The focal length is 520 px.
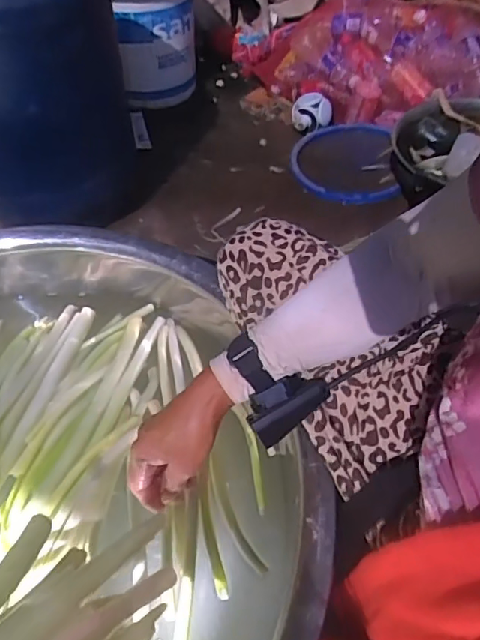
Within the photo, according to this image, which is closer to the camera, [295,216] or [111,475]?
[111,475]

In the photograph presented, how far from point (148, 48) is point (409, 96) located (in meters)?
0.669

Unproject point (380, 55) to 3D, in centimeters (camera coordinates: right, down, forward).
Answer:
(35.1, -66.0, 128.8)

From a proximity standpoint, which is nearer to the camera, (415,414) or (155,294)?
(415,414)

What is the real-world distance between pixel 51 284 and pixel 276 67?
0.968 m

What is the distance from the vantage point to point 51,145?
924 millimetres

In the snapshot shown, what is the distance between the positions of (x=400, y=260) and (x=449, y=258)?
0.040 m

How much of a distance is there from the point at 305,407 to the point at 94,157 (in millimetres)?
741

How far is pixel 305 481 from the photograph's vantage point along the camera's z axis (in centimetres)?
52.0

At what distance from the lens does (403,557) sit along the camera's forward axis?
34.1 cm

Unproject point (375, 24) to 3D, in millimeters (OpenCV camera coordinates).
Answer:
(343, -751, 1305)

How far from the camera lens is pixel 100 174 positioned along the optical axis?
3.382 feet

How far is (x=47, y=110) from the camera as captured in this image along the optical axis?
0.879 metres

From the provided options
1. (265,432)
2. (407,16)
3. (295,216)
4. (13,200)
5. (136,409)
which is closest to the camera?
(265,432)

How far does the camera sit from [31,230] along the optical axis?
79.1 centimetres

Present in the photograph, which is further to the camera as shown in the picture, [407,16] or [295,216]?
[407,16]

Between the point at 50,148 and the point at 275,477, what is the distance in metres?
0.701

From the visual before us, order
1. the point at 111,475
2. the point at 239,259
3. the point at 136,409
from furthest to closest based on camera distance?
the point at 136,409 > the point at 111,475 > the point at 239,259

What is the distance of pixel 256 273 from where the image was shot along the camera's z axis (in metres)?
0.529

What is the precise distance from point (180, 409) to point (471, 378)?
0.258m

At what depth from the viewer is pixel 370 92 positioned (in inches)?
50.12

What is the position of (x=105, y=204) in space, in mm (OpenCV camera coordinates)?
(-286, -245, 1106)

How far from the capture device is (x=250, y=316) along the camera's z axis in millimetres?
542
